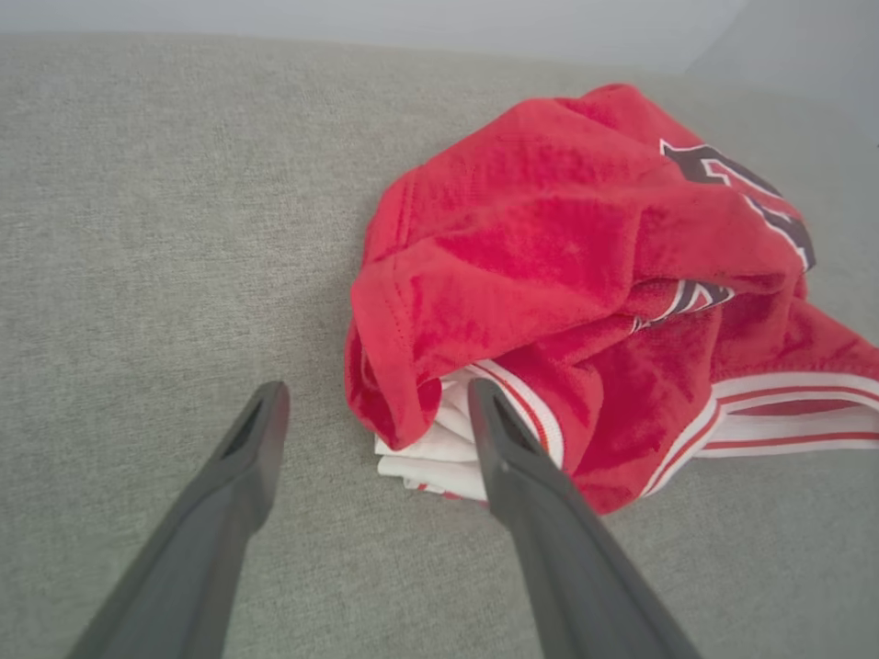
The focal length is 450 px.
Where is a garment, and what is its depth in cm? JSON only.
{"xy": [580, 267], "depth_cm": 16.8}
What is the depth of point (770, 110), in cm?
38.6
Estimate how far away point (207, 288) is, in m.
0.197
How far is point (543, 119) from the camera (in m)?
0.200
